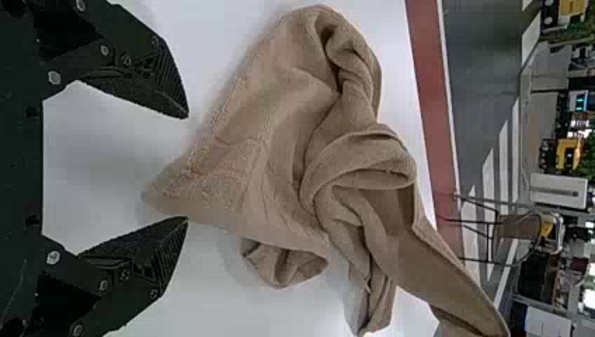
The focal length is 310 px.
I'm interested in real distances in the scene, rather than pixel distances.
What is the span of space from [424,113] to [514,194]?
15.151ft

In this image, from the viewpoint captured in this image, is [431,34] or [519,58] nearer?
[431,34]

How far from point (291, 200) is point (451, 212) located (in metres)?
3.446

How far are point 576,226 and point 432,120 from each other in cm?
736.6

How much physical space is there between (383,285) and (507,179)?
587.9cm

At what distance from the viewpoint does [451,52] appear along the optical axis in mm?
2847

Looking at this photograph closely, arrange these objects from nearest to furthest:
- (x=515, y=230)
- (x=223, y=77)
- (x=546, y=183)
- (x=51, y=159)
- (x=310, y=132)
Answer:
(x=51, y=159)
(x=223, y=77)
(x=310, y=132)
(x=515, y=230)
(x=546, y=183)

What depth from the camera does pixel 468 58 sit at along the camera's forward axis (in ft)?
10.573

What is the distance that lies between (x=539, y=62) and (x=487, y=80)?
3.485 m

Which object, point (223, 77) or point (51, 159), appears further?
point (223, 77)

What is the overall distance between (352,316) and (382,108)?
0.293 meters

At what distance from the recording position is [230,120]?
25.3cm

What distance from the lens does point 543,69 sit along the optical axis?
638.9cm

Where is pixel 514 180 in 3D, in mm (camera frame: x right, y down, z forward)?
(4081, 249, 5672)

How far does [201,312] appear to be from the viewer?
251mm

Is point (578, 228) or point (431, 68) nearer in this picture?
point (431, 68)

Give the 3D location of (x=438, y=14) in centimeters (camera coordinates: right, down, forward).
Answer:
(119.2, -129.2, 255.0)

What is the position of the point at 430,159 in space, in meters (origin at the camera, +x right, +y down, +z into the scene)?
(1.182, -0.070, 2.705)

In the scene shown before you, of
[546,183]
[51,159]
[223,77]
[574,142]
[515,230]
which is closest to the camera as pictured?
[51,159]

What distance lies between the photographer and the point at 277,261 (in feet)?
1.006

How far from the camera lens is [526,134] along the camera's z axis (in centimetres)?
607.2

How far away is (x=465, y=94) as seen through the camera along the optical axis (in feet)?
10.674

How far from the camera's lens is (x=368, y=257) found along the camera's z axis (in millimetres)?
401
